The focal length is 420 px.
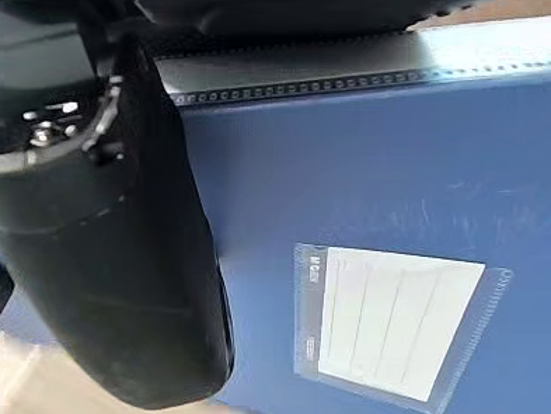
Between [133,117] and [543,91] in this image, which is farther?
[543,91]

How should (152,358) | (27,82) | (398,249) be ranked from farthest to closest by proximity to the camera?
(398,249) → (152,358) → (27,82)

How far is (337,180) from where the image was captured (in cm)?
9.7

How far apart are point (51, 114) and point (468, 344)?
13.9 centimetres

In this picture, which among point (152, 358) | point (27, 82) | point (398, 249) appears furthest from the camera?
point (398, 249)

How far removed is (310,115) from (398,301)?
0.238ft

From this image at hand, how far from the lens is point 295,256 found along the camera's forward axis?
4.75 inches

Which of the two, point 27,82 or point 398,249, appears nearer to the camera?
point 27,82

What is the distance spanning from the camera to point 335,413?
0.197m

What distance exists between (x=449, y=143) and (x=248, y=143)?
0.133 ft

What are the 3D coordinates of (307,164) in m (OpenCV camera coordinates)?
(0.007, -0.009, 0.094)

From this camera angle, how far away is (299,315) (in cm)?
14.3

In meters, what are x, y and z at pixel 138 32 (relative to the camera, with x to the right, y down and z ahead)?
(-0.021, -0.026, 0.061)

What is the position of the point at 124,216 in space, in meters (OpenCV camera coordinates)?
(-0.022, 0.001, 0.059)

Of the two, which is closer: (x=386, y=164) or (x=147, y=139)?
(x=147, y=139)

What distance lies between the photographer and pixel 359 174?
0.095 meters

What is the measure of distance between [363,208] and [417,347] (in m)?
0.069

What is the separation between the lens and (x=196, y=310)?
0.077 m

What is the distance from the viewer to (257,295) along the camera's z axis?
0.136 m

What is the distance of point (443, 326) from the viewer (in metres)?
0.139

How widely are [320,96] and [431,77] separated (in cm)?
2.0

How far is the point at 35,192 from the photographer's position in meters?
0.053
